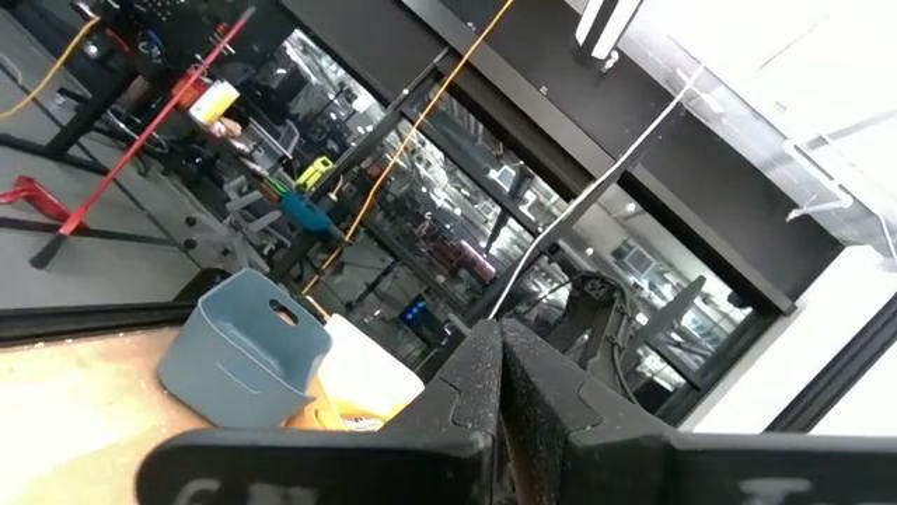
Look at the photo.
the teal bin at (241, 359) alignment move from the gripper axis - Left 20.2 centimeters, then down 17.1 centimeters
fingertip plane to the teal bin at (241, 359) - 25.5 centimeters
